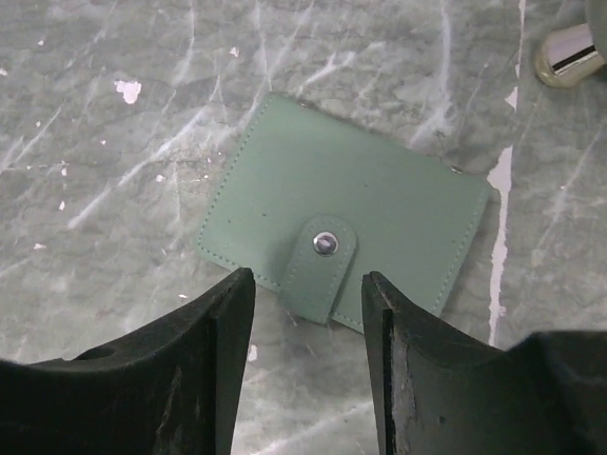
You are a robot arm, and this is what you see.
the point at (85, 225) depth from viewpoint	19.2 cm
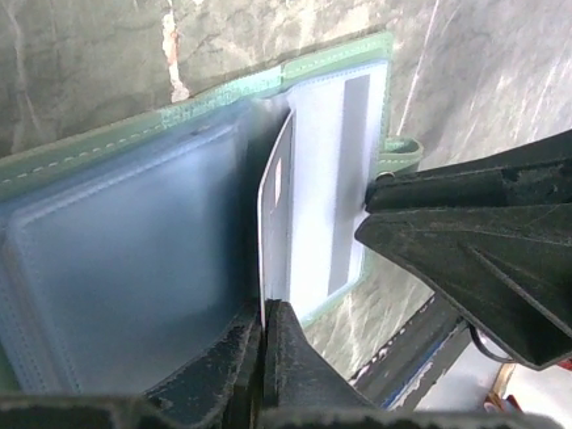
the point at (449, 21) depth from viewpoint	21.7 cm
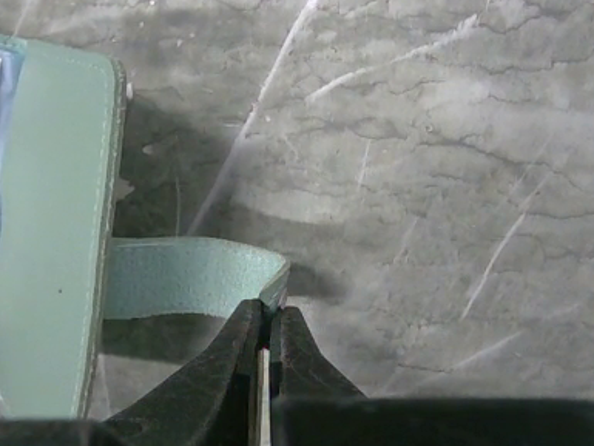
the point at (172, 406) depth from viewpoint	8.4 cm
